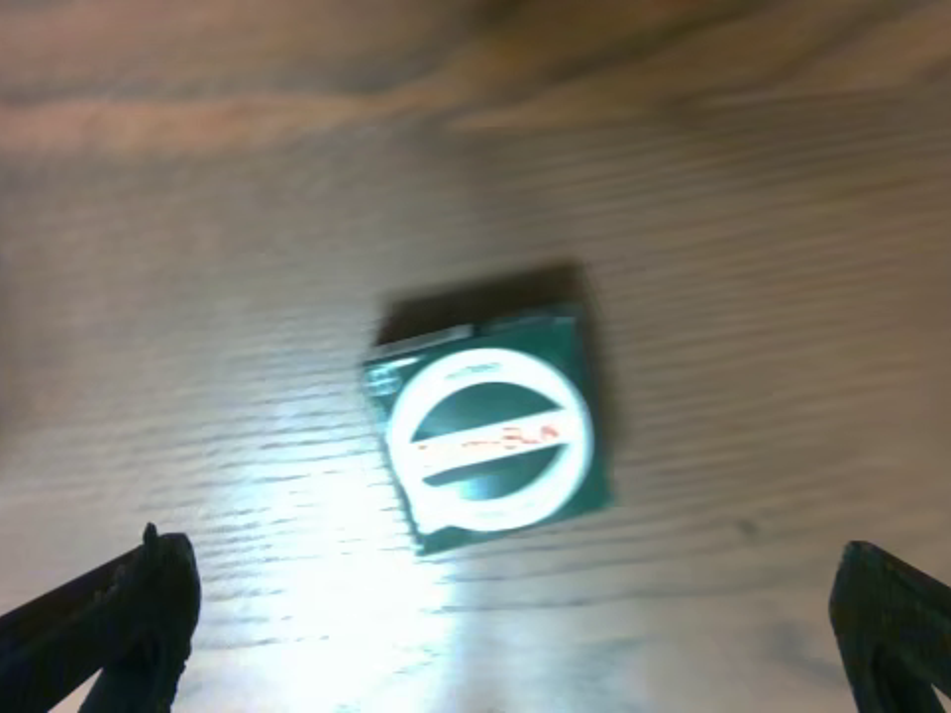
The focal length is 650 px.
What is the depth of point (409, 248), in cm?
19.6
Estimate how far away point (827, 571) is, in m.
0.228
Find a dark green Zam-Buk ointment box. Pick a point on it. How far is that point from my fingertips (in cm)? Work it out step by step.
Where the fingertips would meet: pixel (511, 590), depth ≈ 9.5 cm
Dark green Zam-Buk ointment box: pixel (476, 387), depth ≈ 17.9 cm
Ahead = object depth − fingertip depth = 17.9 − 9.5 = 8.4 cm
Right of the fingertips ≈ -1.0 cm
Down from the fingertips ≈ -2.6 cm
Total distance = √(ahead² + right² + down²) = √(8.4² + (-1.0)² + (-2.6)²) = 8.8 cm
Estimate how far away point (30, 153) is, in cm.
18.5
